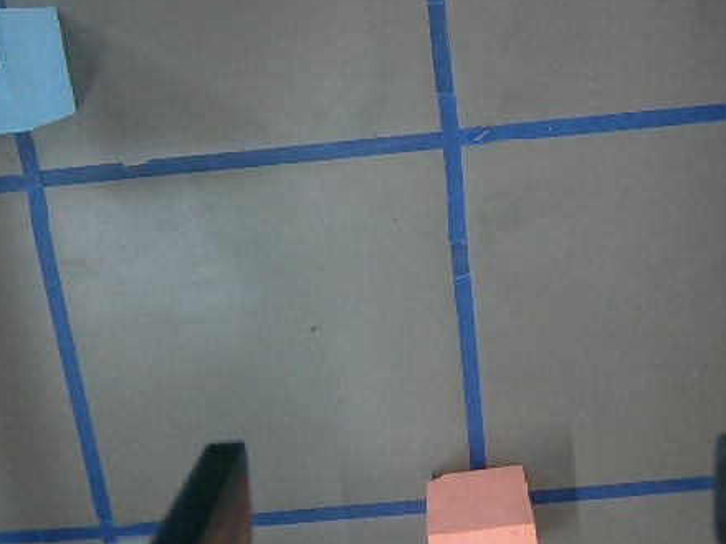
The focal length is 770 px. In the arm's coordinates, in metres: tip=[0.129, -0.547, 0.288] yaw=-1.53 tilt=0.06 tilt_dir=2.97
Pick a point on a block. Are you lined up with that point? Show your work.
Block: at (480, 518)
Where the gripper would land: (447, 195)
Gap right in the picture ~ 0.016 m
Gap up in the picture ~ -0.182 m
Picture right, in the arm's axes = (cos(yaw), sin(yaw)) = (cos(-1.53), sin(-1.53)) = (0.041, -0.999)
Picture up, in the arm's axes = (-sin(yaw), cos(yaw)) = (0.999, 0.041)
Move = gap right * picture right + gap up * picture up = 0.016 * (0.041, -0.999) + (-0.182) * (0.999, 0.041) = (-0.181, -0.023) m
Target = tip + move = (0.129, -0.547) + (-0.181, -0.023) = (-0.052, -0.570) m
Length of the move = sqrt((-0.181)**2 + (-0.023)**2) = 0.182 m
Lined up (within 0.02 m)? 0.182 >= 0.02, so no
